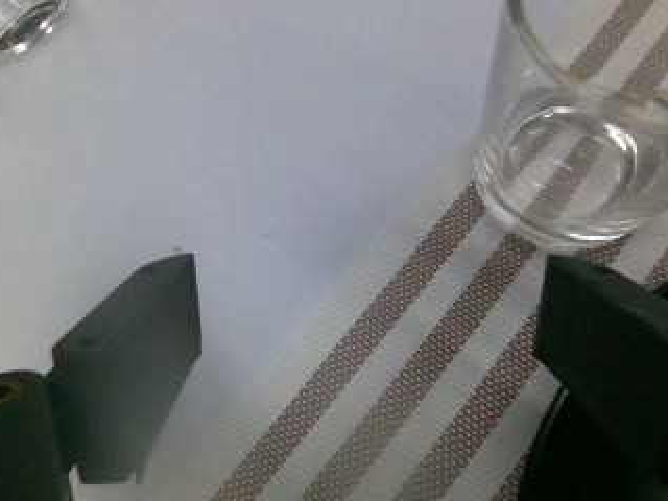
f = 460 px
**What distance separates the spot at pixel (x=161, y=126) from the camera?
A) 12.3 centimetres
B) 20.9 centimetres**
B) 20.9 centimetres

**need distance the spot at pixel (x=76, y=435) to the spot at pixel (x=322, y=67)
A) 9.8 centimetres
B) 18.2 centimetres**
B) 18.2 centimetres

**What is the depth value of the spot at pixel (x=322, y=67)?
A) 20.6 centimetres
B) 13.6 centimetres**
A) 20.6 centimetres

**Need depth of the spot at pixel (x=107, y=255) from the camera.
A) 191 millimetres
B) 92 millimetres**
A) 191 millimetres

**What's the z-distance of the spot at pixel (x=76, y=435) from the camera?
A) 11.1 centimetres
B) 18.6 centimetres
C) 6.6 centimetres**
C) 6.6 centimetres

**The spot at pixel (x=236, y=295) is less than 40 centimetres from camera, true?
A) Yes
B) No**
A) Yes

